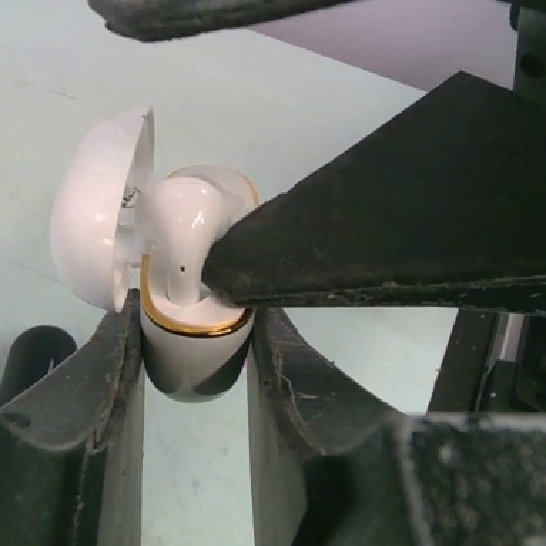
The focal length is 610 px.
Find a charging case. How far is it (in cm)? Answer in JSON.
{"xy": [196, 335], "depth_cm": 10.8}
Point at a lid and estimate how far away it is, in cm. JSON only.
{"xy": [96, 243], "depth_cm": 10.3}
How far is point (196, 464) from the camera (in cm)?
33.2
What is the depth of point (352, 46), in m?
0.713
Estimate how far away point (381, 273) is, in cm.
10.0
